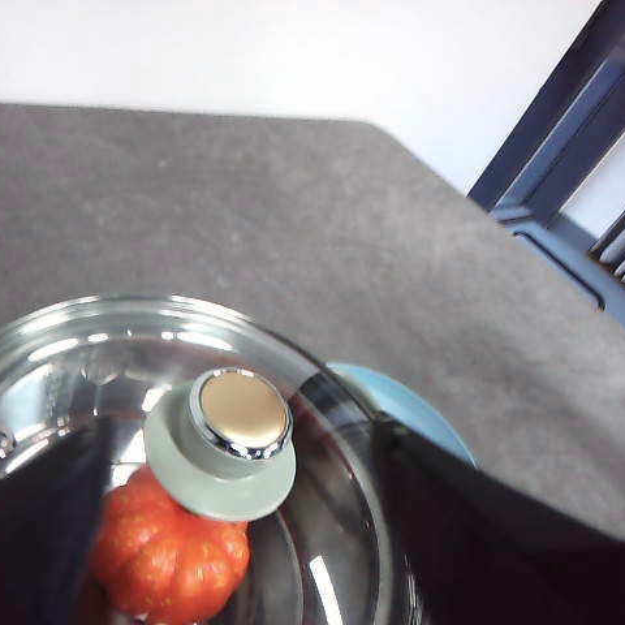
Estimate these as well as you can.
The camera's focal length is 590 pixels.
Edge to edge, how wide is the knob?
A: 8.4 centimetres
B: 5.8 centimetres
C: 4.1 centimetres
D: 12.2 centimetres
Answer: B: 5.8 centimetres
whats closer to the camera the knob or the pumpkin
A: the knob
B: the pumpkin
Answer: A: the knob
